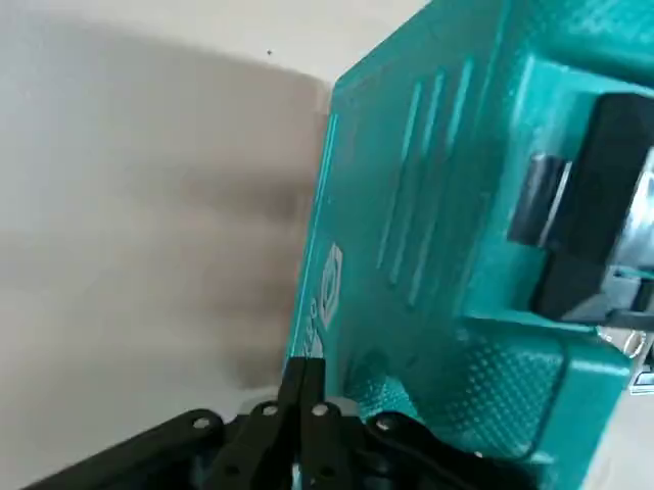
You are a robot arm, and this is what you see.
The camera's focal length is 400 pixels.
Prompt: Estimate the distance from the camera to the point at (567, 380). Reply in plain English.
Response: I'd estimate 10.0cm.

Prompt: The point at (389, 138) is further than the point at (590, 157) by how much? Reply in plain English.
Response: By about 4.9cm.

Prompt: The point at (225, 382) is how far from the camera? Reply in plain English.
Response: 35.8cm from the camera.

